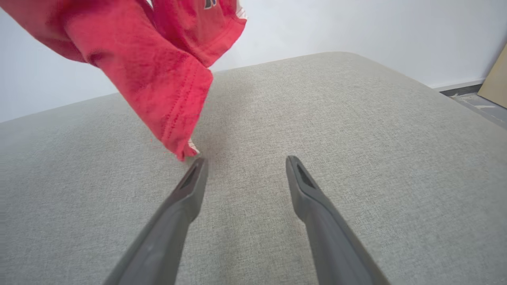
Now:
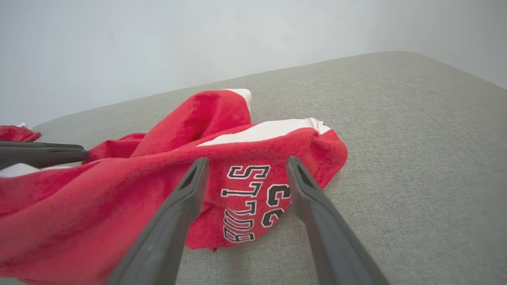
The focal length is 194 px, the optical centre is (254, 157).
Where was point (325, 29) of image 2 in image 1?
[275, 31]
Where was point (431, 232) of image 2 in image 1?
[339, 203]
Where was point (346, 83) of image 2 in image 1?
[286, 81]
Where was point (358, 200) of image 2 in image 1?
[281, 182]
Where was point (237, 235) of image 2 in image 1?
hidden
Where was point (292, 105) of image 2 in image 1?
[235, 101]
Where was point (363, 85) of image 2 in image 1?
[300, 82]
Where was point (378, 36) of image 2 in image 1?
[323, 38]
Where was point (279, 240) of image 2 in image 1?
[210, 223]
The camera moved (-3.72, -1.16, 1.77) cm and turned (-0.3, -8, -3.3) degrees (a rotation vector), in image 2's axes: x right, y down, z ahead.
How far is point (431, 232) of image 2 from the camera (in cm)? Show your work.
Match in image 1: (339, 203)
Lens distortion: too large to triangulate
Estimated depth ≈ 13.7 cm
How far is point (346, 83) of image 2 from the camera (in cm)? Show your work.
Match in image 1: (286, 81)
Lens distortion: small
With the camera's turn undone = (286, 81) rotated by (0.3, 8, 3.3) degrees = (319, 80)
Shift in x = 319 - 346 = -27 px
Pixels from centre = 319 - 254 = 65 px
Depth = (focal length · move right - pixels from centre · move ahead) / shift = (194 · (-3.72) - 65 · 1.77) / (-27) = (-721.68 - 115.05) / (-27) = -836.73 / (-27) = 31.0 cm
